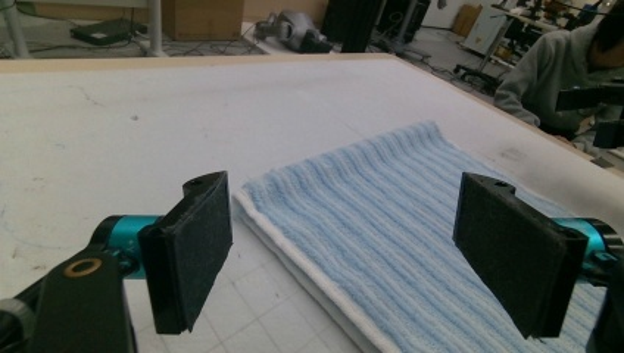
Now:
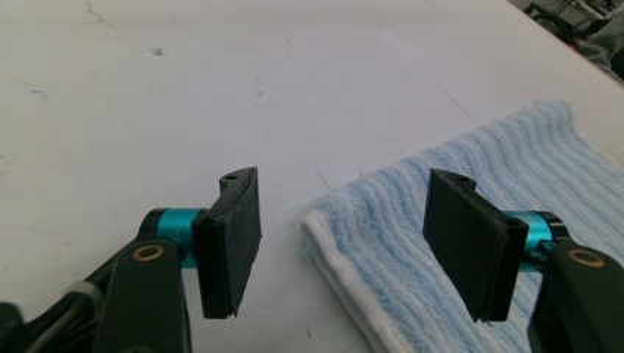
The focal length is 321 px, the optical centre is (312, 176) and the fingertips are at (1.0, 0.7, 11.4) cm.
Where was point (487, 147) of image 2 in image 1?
[365, 150]
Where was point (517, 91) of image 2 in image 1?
[403, 119]
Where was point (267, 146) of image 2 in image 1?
[212, 164]
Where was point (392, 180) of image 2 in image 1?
[292, 170]
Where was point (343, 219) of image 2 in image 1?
[258, 191]
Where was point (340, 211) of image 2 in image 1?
[256, 187]
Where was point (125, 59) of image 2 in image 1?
[113, 123]
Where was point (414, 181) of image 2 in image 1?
[307, 170]
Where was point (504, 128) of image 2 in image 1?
[379, 138]
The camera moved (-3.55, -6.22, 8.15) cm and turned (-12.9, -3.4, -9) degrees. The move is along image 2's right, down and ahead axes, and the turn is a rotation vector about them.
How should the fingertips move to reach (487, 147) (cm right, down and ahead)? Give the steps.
In image 1: (365, 150)
Lens distortion: small
Corrected for the turn = (365, 150) rotated by (12.9, 3.4, 9) degrees = (397, 85)
Shift in x = 397 - 487 = -90 px
Pixels from centre = 397 - 312 = 85 px
Depth = (focal length * move right - pixels from centre * move ahead) / shift = (321 * (-3.55) - 85 * 8.15) / (-90) = (-1139.55 - 692.75) / (-90) = -1832.3 / (-90) = 20.4 cm
Right of the camera = (x - centre x) * depth / focal length = (487 - 312) * 20.4 / 321 = 11.1 cm
Down from the camera = (y - centre y) * depth / focal length = (147 - 176) * 20.4 / 321 = -1.8 cm
Offset = (right, down, depth) - fingertips = (11.1, -1.8, 20.4) - (1.0, 0.7, 11.4) = (10.1, -2.5, 9.0) cm
Is that point where the fingertips would close? no
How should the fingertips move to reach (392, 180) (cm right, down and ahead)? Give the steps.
In image 1: (292, 170)
Lens distortion: small
Corrected for the turn = (292, 170) rotated by (12.9, 3.4, 9) degrees = (318, 95)
Shift in y = 95 - 180 = -85 px
Pixels from centre = 95 - 176 = -81 px
Depth = (focal length * move down - pixels from centre * move ahead) / shift = (321 * (-6.22) - (-81) * 8.15) / (-85) = (-1996.62 - (-660.15)) / (-85) = -1336.47 / (-85) = 15.7 cm
Right of the camera = (x - centre x) * depth / focal length = (392 - 312) * 15.7 / 321 = 3.9 cm
Down from the camera = (y - centre y) * depth / focal length = (180 - 176) * 15.7 / 321 = 0.2 cm
Offset = (right, down, depth) - fingertips = (3.9, 0.2, 15.7) - (1.0, 0.7, 11.4) = (2.9, -0.5, 4.3) cm
Is that point where the fingertips would close? no
